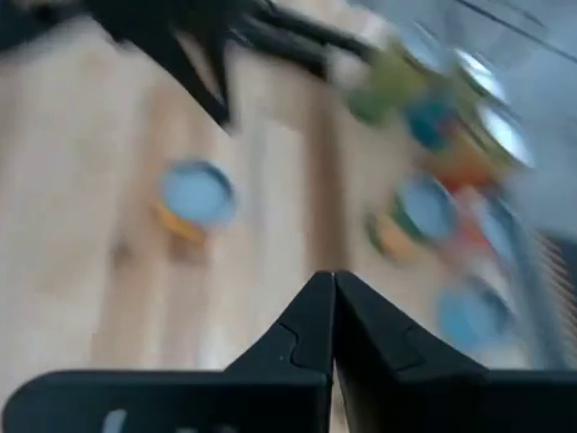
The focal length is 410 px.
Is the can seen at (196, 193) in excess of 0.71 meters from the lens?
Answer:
no
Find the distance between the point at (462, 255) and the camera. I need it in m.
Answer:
0.461 meters
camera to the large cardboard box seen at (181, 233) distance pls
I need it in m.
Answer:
not found
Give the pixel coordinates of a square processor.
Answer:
no square processor in view
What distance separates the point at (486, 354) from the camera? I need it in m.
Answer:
0.410 meters
